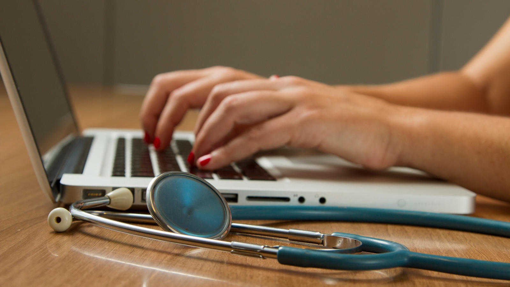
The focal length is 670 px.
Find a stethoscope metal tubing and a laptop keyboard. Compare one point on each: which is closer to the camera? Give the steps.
Stethoscope metal tubing: at (256, 231), depth ≈ 30.9 cm
Laptop keyboard: at (173, 162), depth ≈ 42.8 cm
Depths: 30.9 < 42.8
Answer: stethoscope metal tubing
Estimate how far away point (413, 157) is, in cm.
41.0
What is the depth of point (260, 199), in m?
0.352
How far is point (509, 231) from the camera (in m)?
0.326
